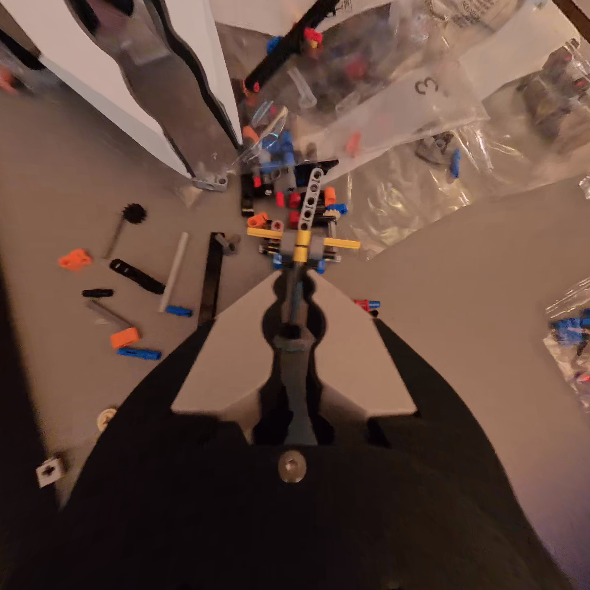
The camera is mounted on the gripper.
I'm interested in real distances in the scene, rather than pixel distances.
What's the as-the-crow-flies distance from the point at (171, 237) to the point at (61, 10)? Round it. Answer in a sentence. Answer: The distance is about 10 centimeters.
need distance the point at (435, 315) to the point at (320, 384)
Round it. Tell me briefly. Answer: About 13 centimeters apart.
the depth at the point at (435, 315)? Round it. Answer in a sentence. Answer: The depth is 16 centimeters.
